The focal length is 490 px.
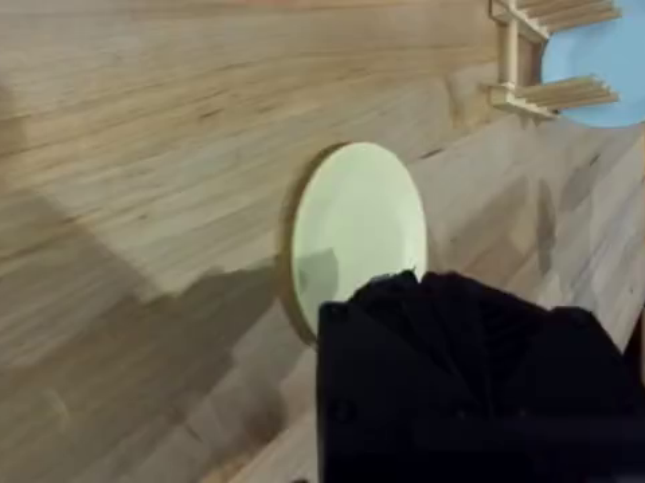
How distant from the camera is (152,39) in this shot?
0.578ft

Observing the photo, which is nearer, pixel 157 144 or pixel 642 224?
pixel 157 144

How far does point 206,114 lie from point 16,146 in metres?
0.07

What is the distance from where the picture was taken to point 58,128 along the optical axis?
152 millimetres

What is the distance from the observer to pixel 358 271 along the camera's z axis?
267mm

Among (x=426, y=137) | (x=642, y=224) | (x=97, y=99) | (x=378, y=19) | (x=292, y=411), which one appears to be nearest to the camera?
(x=97, y=99)

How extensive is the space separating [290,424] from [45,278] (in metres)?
0.13

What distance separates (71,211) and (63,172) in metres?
0.01

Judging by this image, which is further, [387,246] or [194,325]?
[387,246]

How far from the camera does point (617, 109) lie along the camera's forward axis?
42.1 centimetres

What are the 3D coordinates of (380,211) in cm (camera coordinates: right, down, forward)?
(3.3, -1.7, 28.3)

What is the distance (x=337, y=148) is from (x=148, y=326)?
0.436 feet

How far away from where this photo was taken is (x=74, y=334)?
0.512 feet

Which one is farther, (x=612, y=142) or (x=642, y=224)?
(x=642, y=224)

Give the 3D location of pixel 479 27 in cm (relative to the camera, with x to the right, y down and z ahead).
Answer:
(11.8, -16.2, 37.5)

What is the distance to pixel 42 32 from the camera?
14.9 cm

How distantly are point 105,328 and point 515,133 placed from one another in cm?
38.1

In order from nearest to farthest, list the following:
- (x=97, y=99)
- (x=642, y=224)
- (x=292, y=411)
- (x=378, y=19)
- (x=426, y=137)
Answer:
(x=97, y=99)
(x=292, y=411)
(x=378, y=19)
(x=426, y=137)
(x=642, y=224)

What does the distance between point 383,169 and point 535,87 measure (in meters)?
0.19

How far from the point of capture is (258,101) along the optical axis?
0.703 ft

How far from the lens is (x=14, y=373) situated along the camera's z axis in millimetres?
143

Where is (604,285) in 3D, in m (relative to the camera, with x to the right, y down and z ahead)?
(0.390, 0.061, 0.691)

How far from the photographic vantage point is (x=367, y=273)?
274 millimetres
